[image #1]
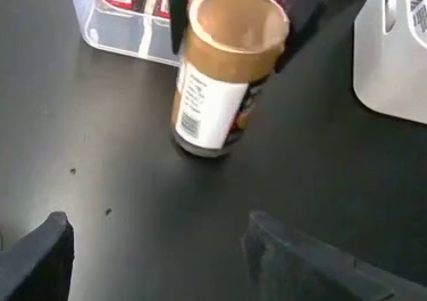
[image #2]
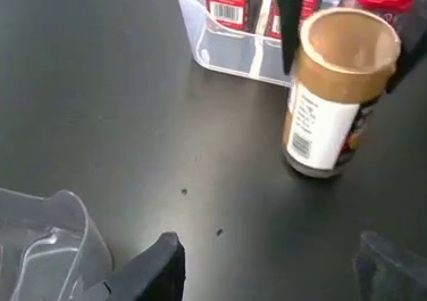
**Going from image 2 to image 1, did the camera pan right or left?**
Right

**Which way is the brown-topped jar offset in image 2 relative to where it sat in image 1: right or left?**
Right

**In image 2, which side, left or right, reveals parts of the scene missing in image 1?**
Left

